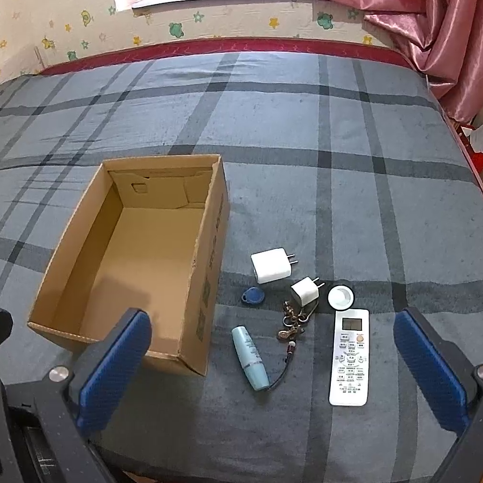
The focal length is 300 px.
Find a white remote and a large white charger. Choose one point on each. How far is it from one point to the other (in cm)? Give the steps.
White remote: at (350, 356), depth ≈ 34.4 cm
Large white charger: at (271, 265), depth ≈ 42.3 cm
Offset across the image ≈ 14.8 cm
Depth offset = 42.3 - 34.4 = 7.9 cm
Total distance = √(offset across the image² + depth offset²) = √(14.8² + 7.9²) = 16.8 cm
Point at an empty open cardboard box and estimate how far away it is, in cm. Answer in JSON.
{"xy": [141, 257], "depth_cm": 45.1}
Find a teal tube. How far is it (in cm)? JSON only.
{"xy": [250, 356], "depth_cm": 34.0}
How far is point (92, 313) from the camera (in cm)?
38.6
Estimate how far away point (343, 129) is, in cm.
65.9
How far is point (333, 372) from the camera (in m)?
0.332
